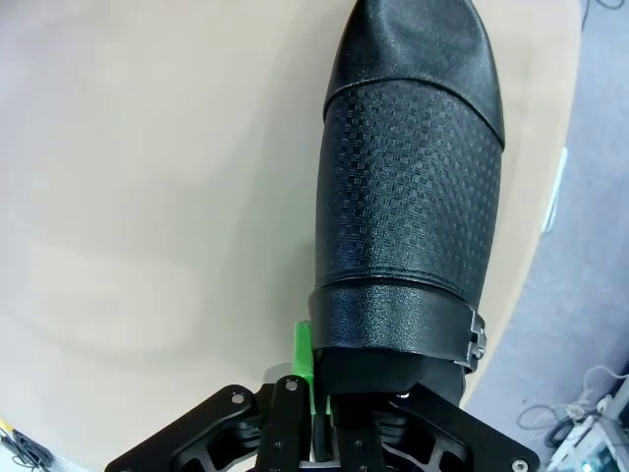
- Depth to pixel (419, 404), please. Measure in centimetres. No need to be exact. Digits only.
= 9
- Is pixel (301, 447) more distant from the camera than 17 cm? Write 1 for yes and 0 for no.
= 0
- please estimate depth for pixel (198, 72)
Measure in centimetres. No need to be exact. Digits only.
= 16
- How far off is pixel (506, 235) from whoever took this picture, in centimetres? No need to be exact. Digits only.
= 18
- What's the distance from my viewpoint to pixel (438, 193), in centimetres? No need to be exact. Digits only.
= 13
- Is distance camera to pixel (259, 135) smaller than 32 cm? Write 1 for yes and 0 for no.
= 1
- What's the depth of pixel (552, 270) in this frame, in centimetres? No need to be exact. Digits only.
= 114
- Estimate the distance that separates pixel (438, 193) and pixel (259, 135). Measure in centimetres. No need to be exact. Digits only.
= 10
